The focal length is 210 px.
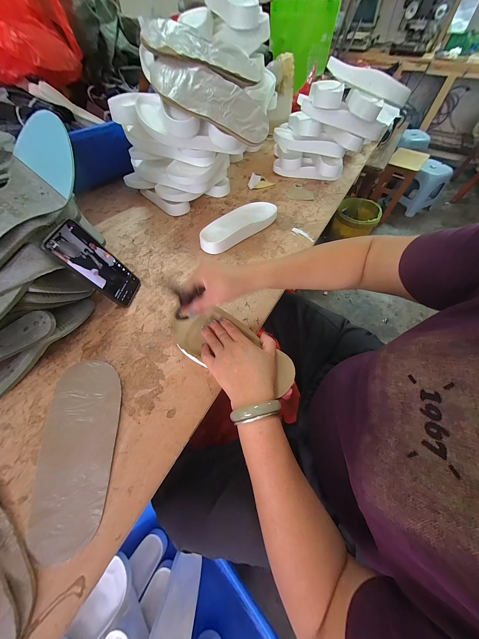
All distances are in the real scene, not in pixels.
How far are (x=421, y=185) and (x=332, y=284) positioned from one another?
83.27 inches

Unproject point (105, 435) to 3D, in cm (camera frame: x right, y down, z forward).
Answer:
(-20.0, 17.4, 30.7)

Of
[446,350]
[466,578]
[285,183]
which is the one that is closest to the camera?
[466,578]

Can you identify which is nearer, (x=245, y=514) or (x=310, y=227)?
(x=245, y=514)

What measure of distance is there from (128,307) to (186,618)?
79.6cm

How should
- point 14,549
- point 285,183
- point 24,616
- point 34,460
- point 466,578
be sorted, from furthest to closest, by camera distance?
1. point 285,183
2. point 34,460
3. point 14,549
4. point 24,616
5. point 466,578

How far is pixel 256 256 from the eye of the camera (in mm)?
517

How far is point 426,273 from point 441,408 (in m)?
0.16

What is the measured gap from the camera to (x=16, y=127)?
452 mm

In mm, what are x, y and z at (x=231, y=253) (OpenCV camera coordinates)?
(-19, -168, 522)

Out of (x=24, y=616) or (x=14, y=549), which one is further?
(x=14, y=549)

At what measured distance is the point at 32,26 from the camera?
0.45 m

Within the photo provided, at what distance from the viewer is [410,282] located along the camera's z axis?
0.26m

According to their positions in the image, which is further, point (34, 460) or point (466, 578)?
point (34, 460)

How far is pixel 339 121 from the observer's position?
1.852ft

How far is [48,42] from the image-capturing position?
1.534ft

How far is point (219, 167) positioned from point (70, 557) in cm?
86.3

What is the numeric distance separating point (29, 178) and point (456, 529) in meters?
0.61

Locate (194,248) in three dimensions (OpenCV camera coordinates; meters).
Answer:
(-0.116, -0.184, 0.534)

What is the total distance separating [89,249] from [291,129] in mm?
733

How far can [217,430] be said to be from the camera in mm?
649

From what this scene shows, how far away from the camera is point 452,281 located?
22.8 centimetres

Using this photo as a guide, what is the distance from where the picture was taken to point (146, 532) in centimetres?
60.0
